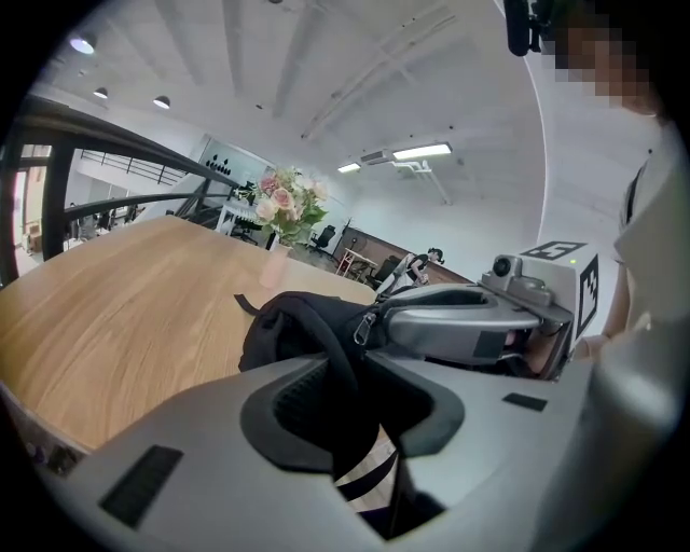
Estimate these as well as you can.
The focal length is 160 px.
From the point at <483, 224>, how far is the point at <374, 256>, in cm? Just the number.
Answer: 267.0
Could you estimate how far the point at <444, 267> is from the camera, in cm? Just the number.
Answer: 293.0
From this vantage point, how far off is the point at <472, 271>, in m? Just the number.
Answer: 2.487
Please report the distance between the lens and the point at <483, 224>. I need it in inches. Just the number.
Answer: 96.1
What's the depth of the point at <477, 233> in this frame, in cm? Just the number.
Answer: 252.9
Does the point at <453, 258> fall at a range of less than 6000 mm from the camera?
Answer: Yes
